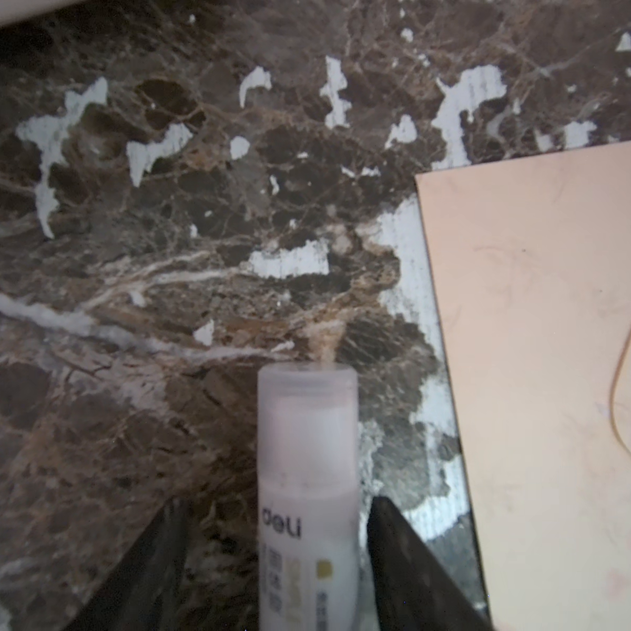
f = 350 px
<question>Quick one: fingertip distance to the white glue stick near (308, 415) in mm?</question>
<answer>The distance from the fingertips to the white glue stick near (308, 415) is 33 mm.</answer>
<question>Left or right: which way must the jaws travel to line up with the envelope near (592, 287)?</question>
<answer>With the gripper as reference, the envelope near (592, 287) sits to the right.</answer>
<question>Robot self-check: advance 80 mm in gripper direction; still short of the envelope near (592, 287)? Write 1 for yes and 0 for no.</question>
<answer>0</answer>
